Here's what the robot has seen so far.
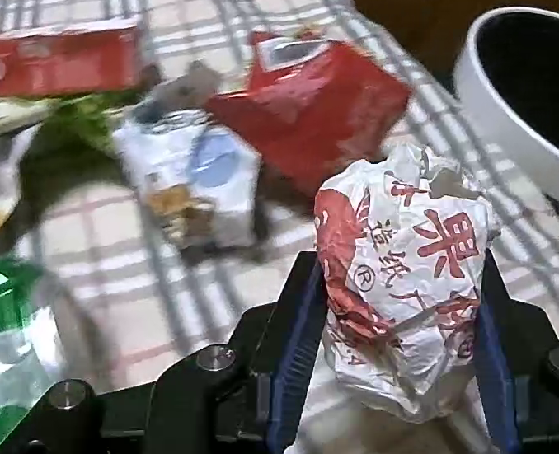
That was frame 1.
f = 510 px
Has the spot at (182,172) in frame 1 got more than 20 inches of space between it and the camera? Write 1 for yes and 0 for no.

0

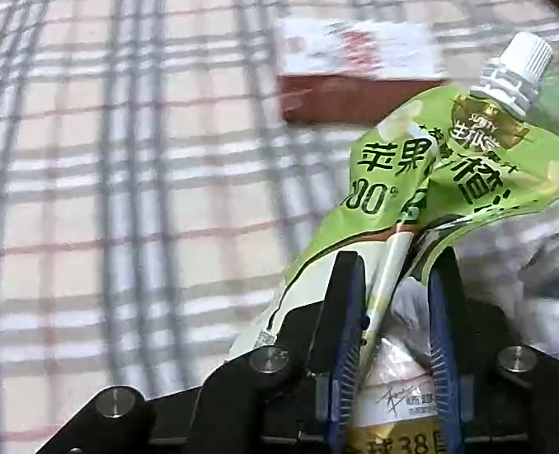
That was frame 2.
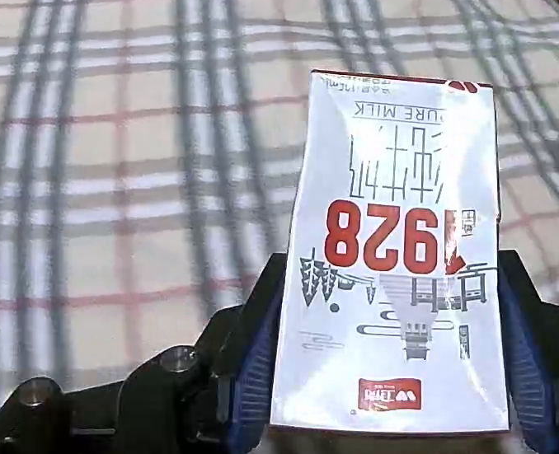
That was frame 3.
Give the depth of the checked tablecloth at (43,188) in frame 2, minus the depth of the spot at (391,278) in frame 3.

4.7 inches

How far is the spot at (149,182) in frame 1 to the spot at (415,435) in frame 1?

5.6 inches

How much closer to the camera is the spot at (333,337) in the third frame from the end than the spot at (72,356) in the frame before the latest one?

2.3 inches

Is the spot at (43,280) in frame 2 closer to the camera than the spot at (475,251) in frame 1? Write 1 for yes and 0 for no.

0

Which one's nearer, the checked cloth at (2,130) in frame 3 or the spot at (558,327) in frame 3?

The spot at (558,327) in frame 3

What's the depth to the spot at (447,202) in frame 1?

4.1 inches

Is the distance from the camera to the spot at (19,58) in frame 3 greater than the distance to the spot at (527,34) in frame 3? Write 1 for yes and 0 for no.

0

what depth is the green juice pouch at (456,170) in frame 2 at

5.2 inches

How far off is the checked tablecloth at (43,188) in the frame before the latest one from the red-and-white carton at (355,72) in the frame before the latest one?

6.2 inches

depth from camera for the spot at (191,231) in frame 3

7.1 inches

